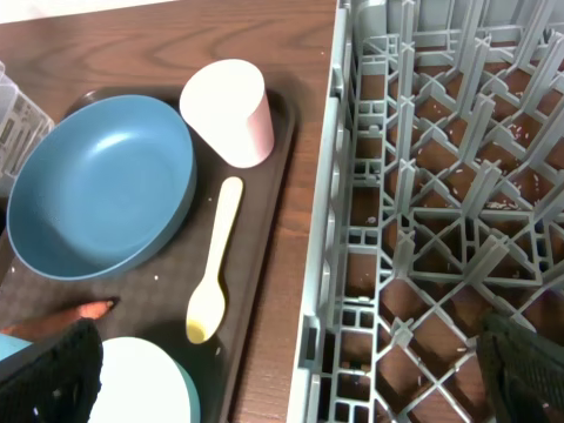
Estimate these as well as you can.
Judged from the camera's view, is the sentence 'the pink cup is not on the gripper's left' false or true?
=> false
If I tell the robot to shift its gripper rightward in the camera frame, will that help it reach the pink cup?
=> no
